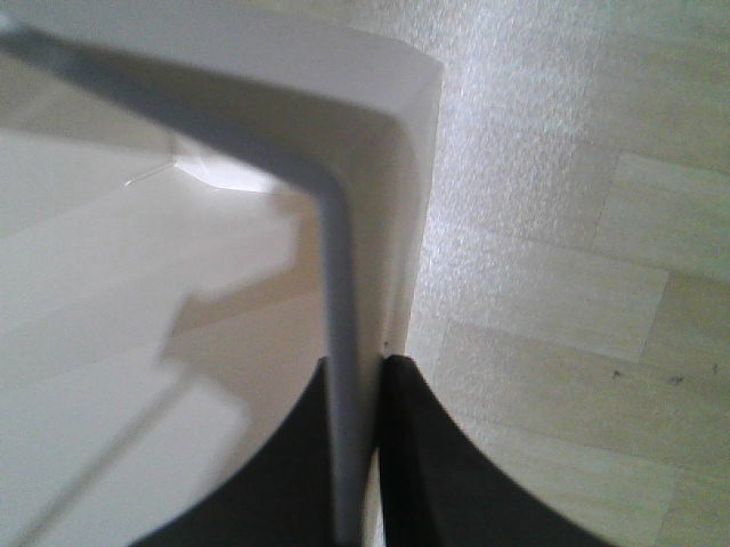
depth of the point at column 509, row 408
Use cm.
Answer: 75.6
How far off is the point at column 137, row 64 from whoever took this picture? Use cm.
Answer: 7.1
Checking: how far is the point at column 350, row 274 from my camera right now? Use cm.
Answer: 6.7
Looking at this photo, is the point at column 276, row 527 or the point at column 572, row 236 farther from where the picture was taken?
Answer: point at column 572, row 236
Determine whether the point at column 445, row 198 is located at a distance greater than 46cm from the camera. Return a boolean.
Answer: true
Distance of the point at column 489, row 382 from the lens? Use cm.
Answer: 75.2
